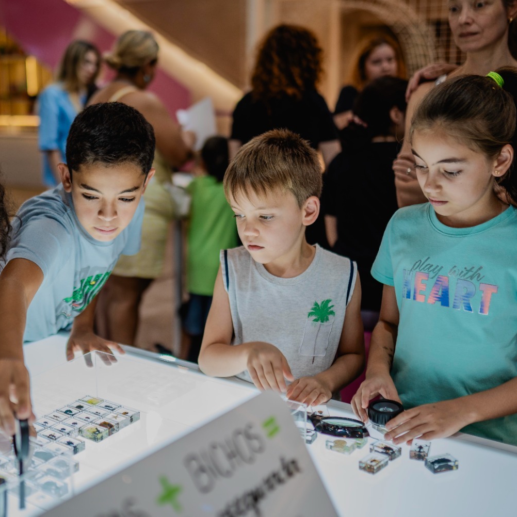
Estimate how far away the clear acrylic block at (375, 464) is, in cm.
93.8
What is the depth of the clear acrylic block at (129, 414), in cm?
106.9
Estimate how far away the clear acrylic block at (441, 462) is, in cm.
93.4
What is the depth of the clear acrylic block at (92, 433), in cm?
100.6
